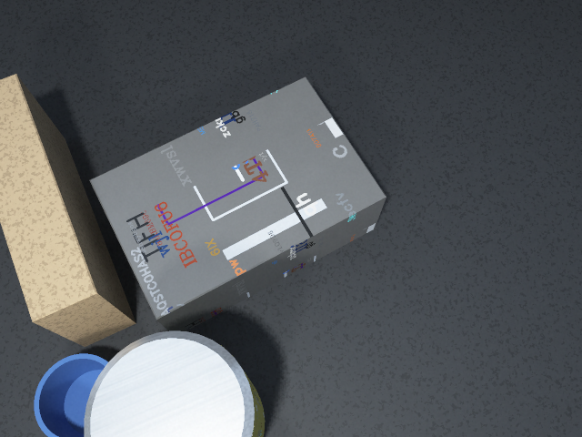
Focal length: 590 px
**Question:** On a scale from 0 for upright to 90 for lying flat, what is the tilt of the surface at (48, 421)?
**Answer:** 3 deg

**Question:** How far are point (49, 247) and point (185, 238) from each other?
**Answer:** 7 cm

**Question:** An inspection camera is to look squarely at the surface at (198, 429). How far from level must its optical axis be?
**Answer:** 90 deg

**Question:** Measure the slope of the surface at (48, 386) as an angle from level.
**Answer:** 87 deg

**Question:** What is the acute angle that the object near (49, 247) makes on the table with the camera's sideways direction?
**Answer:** 64 deg

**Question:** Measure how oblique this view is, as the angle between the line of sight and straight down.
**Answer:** 21 deg

